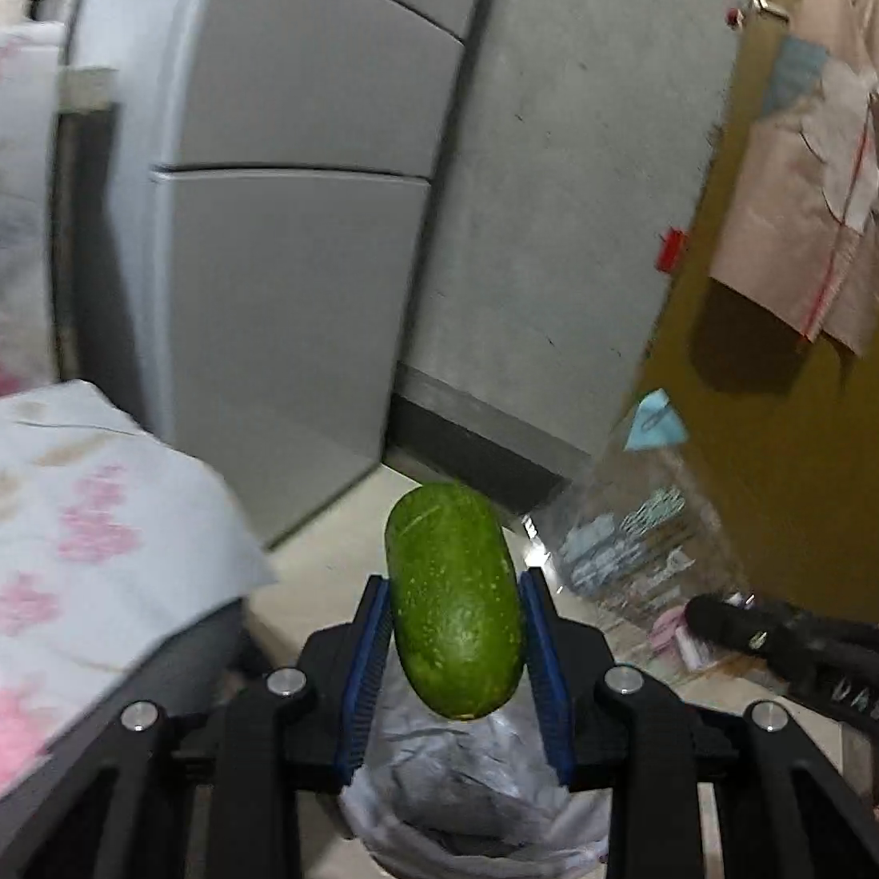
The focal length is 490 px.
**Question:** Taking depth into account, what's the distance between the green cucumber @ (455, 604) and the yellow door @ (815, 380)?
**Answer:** About 79 cm

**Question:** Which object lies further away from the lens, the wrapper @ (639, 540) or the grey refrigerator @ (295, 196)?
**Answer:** The grey refrigerator

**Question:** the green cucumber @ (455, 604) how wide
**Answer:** About 3 cm

